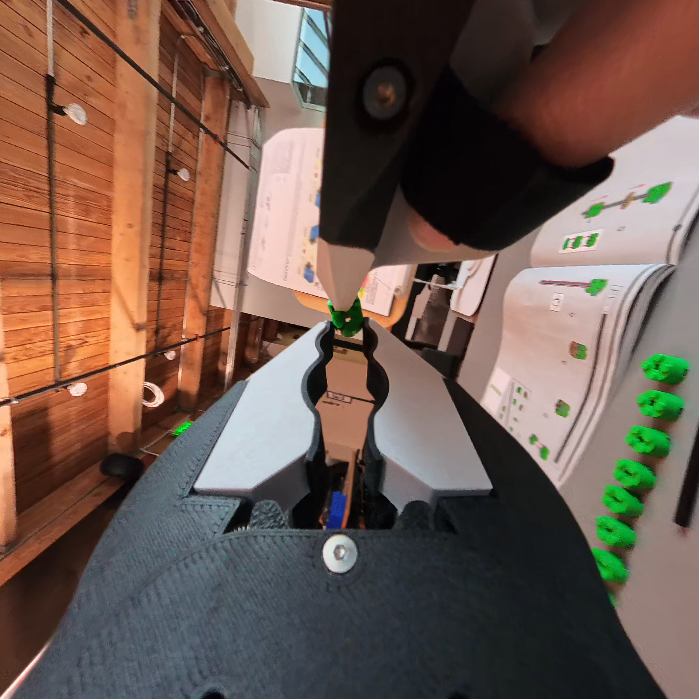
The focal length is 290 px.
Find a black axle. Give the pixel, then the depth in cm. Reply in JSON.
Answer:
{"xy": [686, 492], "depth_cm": 15.2}

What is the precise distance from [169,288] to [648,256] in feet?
14.939

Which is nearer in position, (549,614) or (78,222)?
(549,614)

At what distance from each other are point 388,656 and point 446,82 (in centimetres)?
8.6

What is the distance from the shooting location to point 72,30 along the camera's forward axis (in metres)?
2.180

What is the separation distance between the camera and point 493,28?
0.156ft

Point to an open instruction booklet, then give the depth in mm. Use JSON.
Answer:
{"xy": [567, 359], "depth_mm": 255}

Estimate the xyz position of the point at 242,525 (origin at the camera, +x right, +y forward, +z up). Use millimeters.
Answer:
(-23, 62, -37)

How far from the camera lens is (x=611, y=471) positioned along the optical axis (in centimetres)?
19.8

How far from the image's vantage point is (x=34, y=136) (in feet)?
6.876

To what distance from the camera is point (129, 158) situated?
270.3 centimetres

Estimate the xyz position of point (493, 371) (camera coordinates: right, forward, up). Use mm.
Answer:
(191, 391, -29)

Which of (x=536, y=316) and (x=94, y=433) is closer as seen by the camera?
(x=536, y=316)

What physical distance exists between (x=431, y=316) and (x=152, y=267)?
353.7 centimetres

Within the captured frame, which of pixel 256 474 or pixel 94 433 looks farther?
pixel 94 433

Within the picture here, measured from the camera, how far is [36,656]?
5.968 feet

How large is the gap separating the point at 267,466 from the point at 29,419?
367.4 centimetres

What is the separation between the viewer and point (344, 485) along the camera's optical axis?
8.618 ft

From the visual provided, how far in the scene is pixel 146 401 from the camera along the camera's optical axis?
3.803 metres
